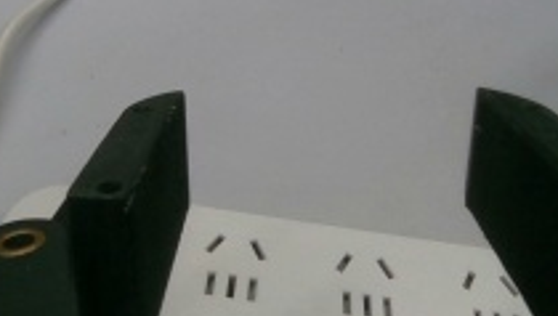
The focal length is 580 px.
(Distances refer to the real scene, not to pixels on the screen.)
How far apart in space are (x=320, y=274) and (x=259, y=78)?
0.436ft

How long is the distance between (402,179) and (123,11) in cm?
17.4

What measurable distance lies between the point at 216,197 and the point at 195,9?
0.442 ft

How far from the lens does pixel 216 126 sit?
0.263 m

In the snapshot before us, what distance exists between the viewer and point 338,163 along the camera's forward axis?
0.260 m

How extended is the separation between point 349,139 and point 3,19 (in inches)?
7.30

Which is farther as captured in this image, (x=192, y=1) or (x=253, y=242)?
(x=192, y=1)

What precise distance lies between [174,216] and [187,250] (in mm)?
93

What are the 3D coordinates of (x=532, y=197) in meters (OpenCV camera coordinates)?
(0.037, 0.006, 0.086)

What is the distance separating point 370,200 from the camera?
24.9 cm

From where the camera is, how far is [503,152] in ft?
0.307

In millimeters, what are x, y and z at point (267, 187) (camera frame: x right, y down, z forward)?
(-5, 12, 244)

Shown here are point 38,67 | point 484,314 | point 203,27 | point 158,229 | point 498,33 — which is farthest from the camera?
point 498,33

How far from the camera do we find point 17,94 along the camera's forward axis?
0.837 ft

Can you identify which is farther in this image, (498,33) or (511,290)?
(498,33)

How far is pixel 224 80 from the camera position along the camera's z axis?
0.936ft

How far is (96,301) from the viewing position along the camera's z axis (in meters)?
0.074

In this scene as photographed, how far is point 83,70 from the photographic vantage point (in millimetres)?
273

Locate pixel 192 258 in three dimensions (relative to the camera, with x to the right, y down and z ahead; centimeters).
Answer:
(-2.7, 3.1, 18.1)

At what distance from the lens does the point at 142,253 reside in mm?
74

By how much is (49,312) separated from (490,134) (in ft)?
0.240

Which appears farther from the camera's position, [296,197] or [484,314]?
[296,197]

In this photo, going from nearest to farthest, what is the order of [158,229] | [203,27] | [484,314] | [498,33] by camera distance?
1. [158,229]
2. [484,314]
3. [203,27]
4. [498,33]
